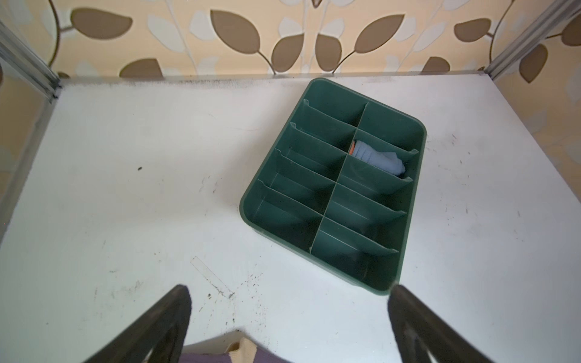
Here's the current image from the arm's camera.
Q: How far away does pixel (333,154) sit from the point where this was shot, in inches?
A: about 14.8in
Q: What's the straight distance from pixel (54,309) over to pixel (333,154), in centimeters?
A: about 47.6cm
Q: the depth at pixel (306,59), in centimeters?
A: about 51.6cm
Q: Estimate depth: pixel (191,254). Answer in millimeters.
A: about 330mm
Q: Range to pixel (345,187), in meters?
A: about 0.333m
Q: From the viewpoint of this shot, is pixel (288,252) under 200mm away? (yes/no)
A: no
